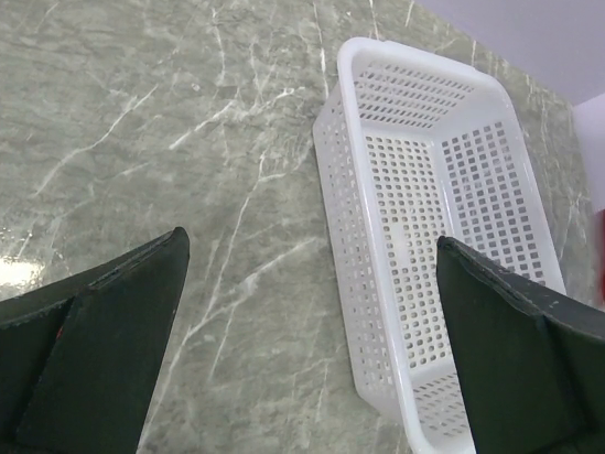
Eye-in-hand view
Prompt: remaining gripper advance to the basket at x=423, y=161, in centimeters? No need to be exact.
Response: 30cm

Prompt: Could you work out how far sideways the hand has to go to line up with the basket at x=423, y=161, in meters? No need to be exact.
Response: Right by 0.12m

